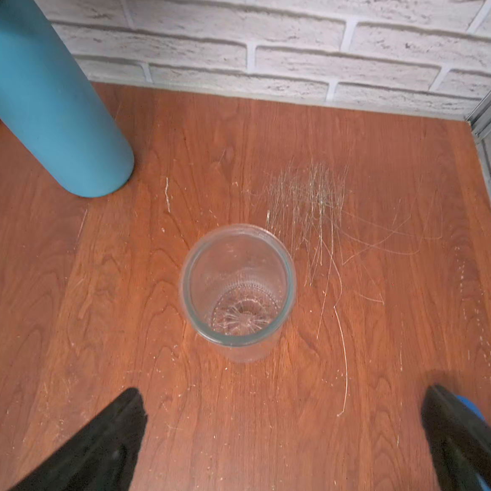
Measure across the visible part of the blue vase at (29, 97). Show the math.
Real size: about 8.6 cm
Edges: (2, 120), (75, 61)
Size in pixels = sqrt((75 - 2)^2 + (120 - 61)^2) = 94 px
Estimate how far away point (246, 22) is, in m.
0.405
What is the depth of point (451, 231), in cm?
42.3
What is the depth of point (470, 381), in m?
0.351
